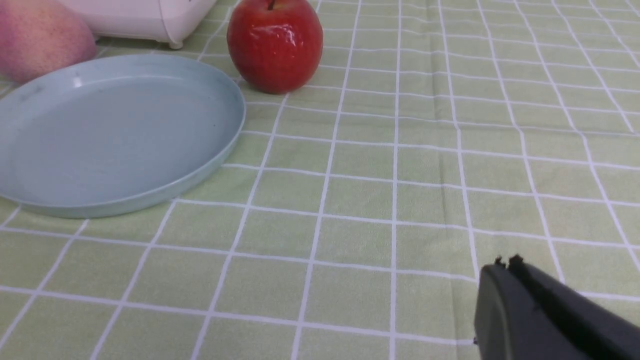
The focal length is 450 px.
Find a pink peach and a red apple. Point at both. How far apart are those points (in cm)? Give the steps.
Pink peach: pixel (47, 43), depth: about 35.9 cm
Red apple: pixel (274, 33), depth: about 34.7 cm
Offset across the image: about 18.0 cm
Depth offset = 35.9 - 34.7 = 1.2 cm
Total distance = sqrt(offset across the image^2 + depth offset^2) = sqrt(18.0^2 + 1.2^2) = 18.0 cm
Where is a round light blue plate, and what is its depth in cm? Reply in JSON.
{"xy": [121, 126], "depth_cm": 35.3}
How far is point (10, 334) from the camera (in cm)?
22.7
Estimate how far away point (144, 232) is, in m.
0.278
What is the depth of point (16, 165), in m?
0.317
